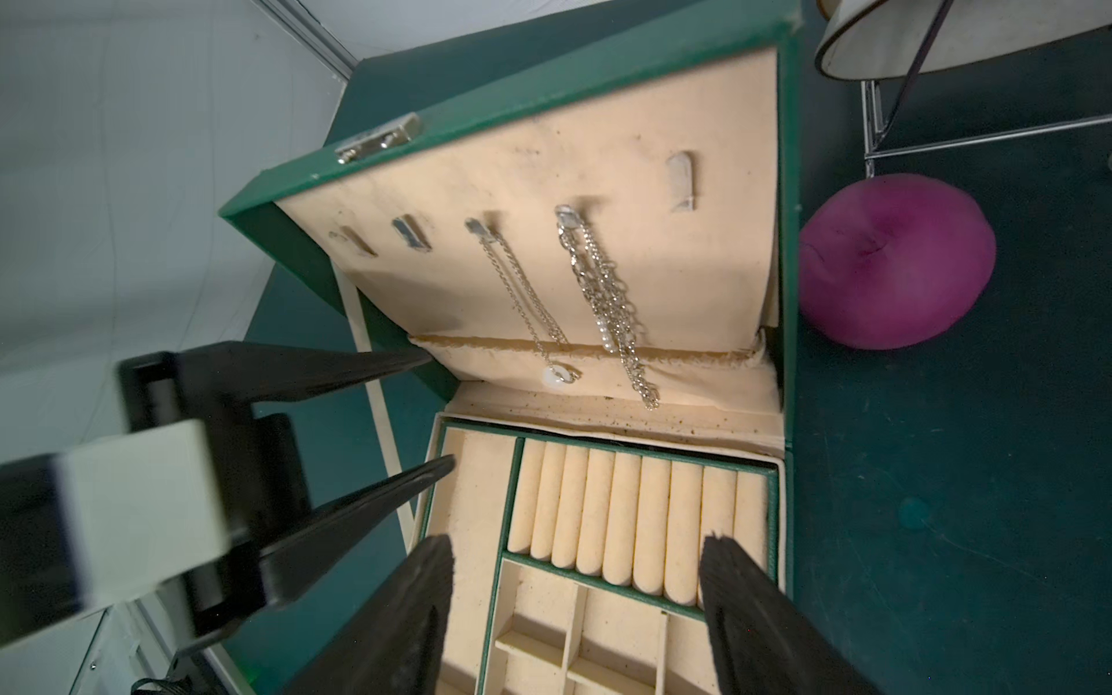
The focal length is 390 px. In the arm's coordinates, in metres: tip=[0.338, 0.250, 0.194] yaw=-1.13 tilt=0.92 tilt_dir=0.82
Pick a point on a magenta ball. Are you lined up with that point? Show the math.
Magenta ball: at (897, 244)
Going straight down, the gripper lands at: (672, 531)
Offset right in the image ≈ 0.115 m
Offset up in the image ≈ 0.115 m
Image right, in the arm's axes = (cos(yaw), sin(yaw)) = (cos(-1.13), sin(-1.13)) = (0.427, -0.904)
Image up, in the arm's axes = (-sin(yaw), cos(yaw)) = (0.904, 0.427)
Move = offset right × image right + offset up × image up = 0.115 × (0.427, -0.904) + 0.115 × (0.904, 0.427) = (0.153, -0.055) m
Target = tip + move = (0.338, 0.250) + (0.153, -0.055) = (0.491, 0.195) m
Distance to move = √(0.153² + (-0.055)²) = 0.163 m
Lined up (within 0.02 m)? 0.163 ≥ 0.02, so no
